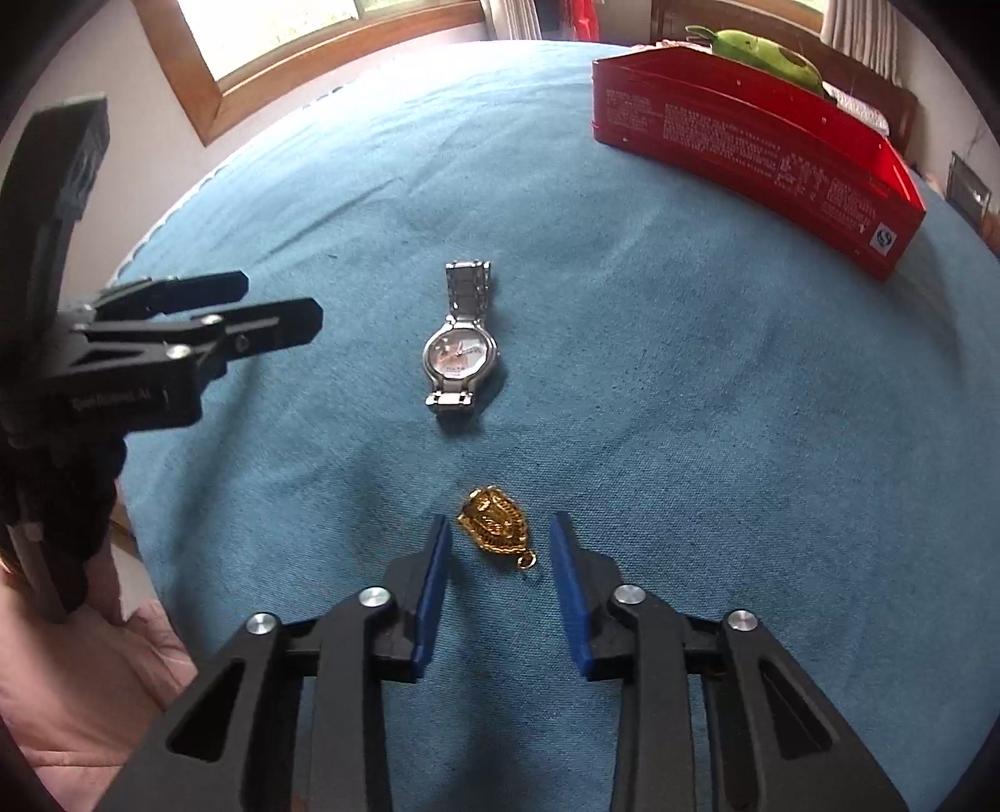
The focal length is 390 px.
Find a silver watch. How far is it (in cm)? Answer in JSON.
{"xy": [460, 353], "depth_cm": 15.1}
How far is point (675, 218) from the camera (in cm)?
17.6
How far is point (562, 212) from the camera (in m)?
0.186
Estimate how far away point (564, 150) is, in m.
0.220
